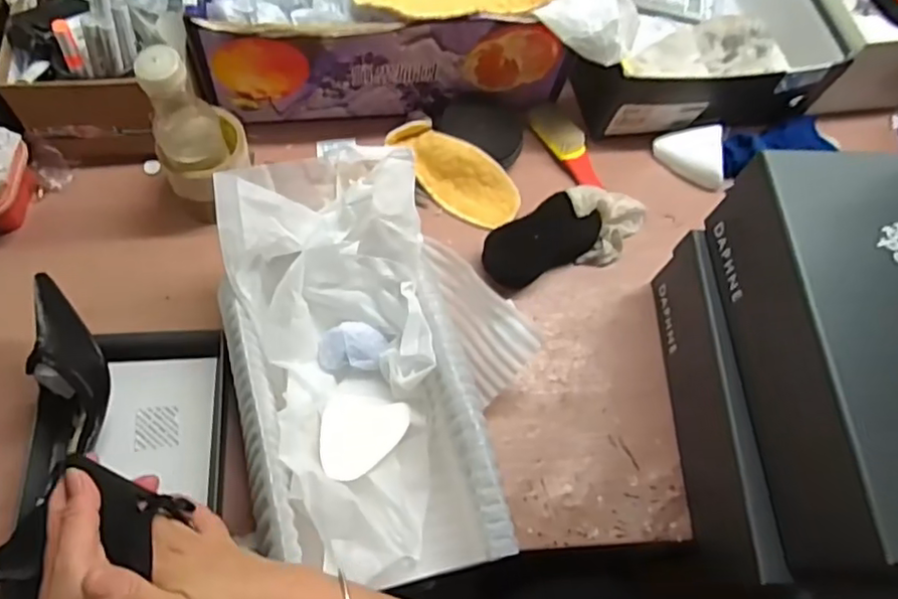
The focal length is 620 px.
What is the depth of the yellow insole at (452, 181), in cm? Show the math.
Opposite edges: (398, 126), (512, 220)
Physical size ≈ 16.4 cm
Apparent size = sqrt((512 - 398)^2 + (220 - 126)^2) = 148 px
Distance from the camera = focal length * physical size / apparent size = 620 * 16.4 / 148 = 68.7 cm
